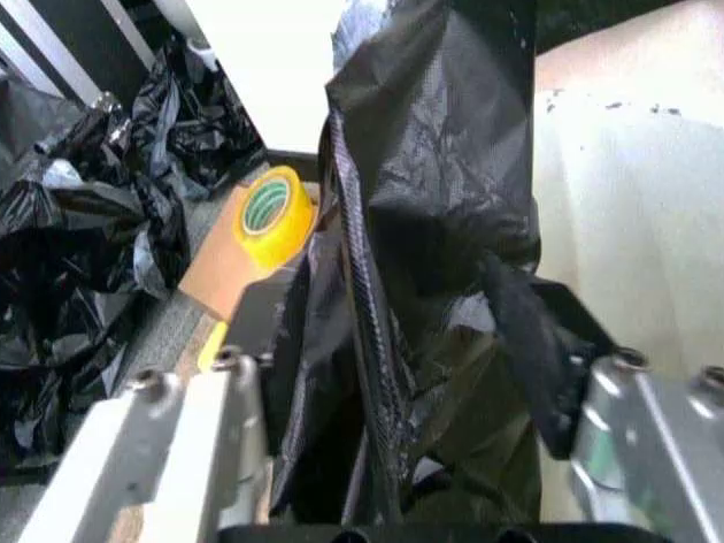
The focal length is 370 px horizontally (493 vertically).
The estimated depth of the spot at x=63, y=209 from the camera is 56 centimeters.
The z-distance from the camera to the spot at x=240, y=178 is 80 centimeters.
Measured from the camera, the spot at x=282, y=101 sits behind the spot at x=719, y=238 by 41 centimeters.
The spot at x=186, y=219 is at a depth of 82 centimeters.
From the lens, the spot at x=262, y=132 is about 70 centimeters away.
